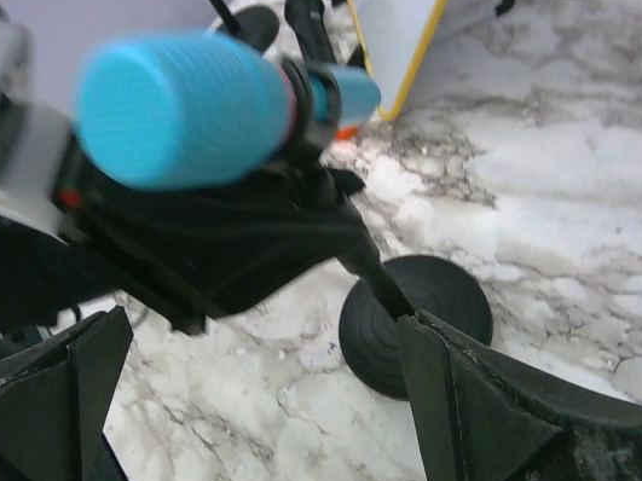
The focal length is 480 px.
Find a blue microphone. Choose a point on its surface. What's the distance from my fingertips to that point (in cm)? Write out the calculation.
Where the fingertips would meet: at (264, 321), depth ≈ 14.9 cm
Blue microphone: at (180, 111), depth ≈ 11.0 cm
Forward = object depth - fingertip depth = 11.0 - 14.9 = -3.9 cm
Right of the fingertips ≈ -1.8 cm
Down from the fingertips ≈ -5.4 cm
Straight-line distance = √(forward² + right² + down²) = √((-3.9)² + (-1.8)² + (-5.4)²) = 6.9 cm
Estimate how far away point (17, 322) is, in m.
0.240
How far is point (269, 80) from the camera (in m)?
0.140
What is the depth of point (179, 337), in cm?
46.8
